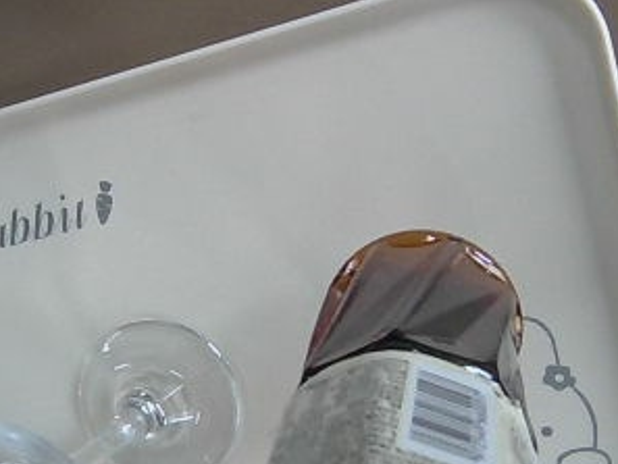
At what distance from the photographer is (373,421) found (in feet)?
0.57

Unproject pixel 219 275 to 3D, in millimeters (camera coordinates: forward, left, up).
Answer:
(368, 34, -17)

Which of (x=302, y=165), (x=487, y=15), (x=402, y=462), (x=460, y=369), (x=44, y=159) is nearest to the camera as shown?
(x=402, y=462)

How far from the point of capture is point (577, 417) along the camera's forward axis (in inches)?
13.51

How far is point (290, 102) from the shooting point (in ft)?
1.15

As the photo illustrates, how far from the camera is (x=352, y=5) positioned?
339 millimetres

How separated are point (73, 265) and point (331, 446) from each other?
23.5cm

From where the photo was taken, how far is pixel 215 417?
376mm

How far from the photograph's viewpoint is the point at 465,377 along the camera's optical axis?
0.19m

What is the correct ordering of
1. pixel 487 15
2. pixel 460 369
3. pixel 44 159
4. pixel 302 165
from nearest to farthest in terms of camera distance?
1. pixel 460 369
2. pixel 487 15
3. pixel 302 165
4. pixel 44 159

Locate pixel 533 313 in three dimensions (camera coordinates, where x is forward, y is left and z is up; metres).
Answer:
(0.342, -0.079, -0.029)

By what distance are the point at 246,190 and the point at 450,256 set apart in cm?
12.9

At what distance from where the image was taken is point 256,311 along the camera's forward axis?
1.202 feet

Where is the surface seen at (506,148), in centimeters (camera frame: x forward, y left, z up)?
(33.5, -6.8, 2.9)

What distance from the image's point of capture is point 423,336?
20.7cm

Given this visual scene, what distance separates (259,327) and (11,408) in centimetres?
11.6

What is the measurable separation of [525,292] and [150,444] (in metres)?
0.16

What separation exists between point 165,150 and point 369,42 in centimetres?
8.7

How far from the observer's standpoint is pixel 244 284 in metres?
0.37

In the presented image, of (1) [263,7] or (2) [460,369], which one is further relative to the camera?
(1) [263,7]

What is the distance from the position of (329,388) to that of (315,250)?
0.17m

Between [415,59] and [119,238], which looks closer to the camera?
[415,59]

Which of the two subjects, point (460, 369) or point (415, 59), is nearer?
point (460, 369)
